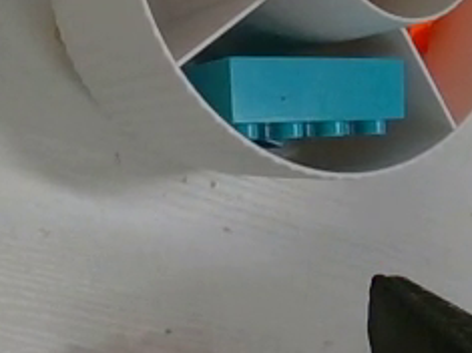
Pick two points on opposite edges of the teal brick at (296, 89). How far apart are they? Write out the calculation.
Real span ~ 2.4 cm
Edges: (296, 57), (296, 139)
Span in the image = 139 - 57 = 82 px
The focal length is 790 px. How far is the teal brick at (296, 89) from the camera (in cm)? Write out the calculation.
Depth = focal length * real span / span in the image = 790 * 2.4 / 82 = 23.1 cm
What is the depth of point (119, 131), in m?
0.306
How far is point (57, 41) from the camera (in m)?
0.293
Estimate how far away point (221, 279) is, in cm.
33.0
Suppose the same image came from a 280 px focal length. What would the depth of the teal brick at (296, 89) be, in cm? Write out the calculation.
Depth = focal length * real span / span in the image = 280 * 2.4 / 82 = 8.2 cm
